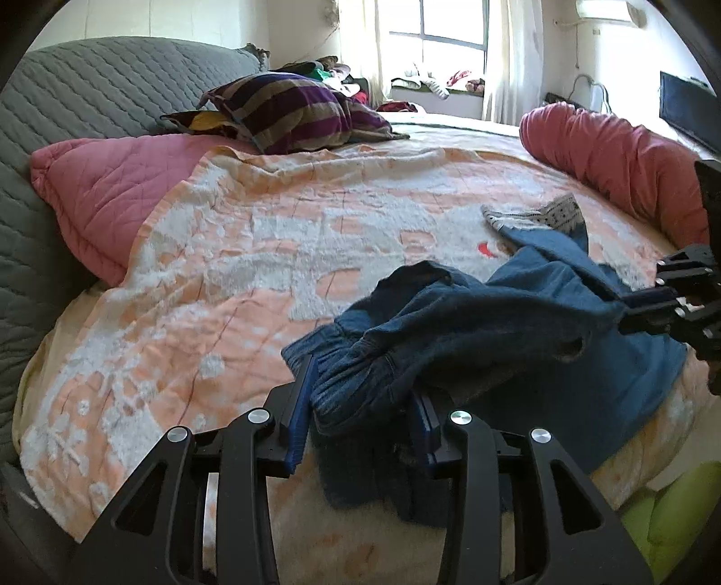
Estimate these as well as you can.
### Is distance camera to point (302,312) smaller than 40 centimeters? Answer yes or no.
yes

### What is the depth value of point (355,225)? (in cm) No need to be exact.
I'd estimate 38 centimeters.

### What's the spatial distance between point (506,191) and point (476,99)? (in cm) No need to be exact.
I get 264 centimeters.

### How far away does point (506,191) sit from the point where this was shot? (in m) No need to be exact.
Roughly 0.50 meters from the viewpoint.

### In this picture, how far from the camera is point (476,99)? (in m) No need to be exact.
It's 2.15 meters away.

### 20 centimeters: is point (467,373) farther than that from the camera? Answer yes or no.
no

